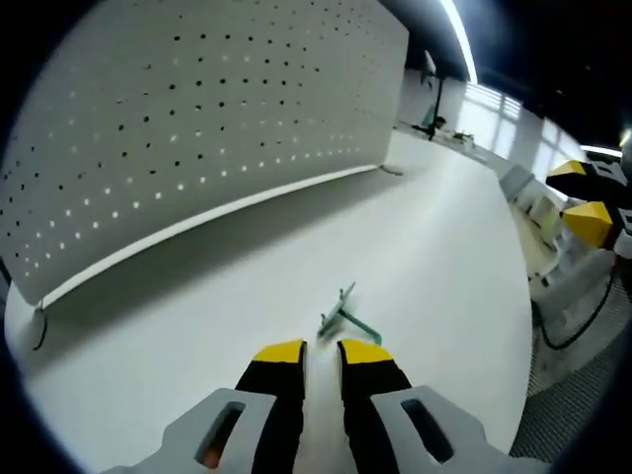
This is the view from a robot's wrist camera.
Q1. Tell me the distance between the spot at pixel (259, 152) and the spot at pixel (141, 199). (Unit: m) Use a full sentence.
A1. The direct distance between the spot at pixel (259, 152) and the spot at pixel (141, 199) works out to 0.144 metres.

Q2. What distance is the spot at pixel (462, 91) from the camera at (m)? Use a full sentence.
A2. From the lens, the spot at pixel (462, 91) is about 3.126 metres away.

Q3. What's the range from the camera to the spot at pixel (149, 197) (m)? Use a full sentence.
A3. The spot at pixel (149, 197) appears at a camera distance of 0.153 metres.

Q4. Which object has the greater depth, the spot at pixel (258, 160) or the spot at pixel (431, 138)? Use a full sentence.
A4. Between the spot at pixel (431, 138) and the spot at pixel (258, 160), the one that lies farther from the camera is the spot at pixel (431, 138).

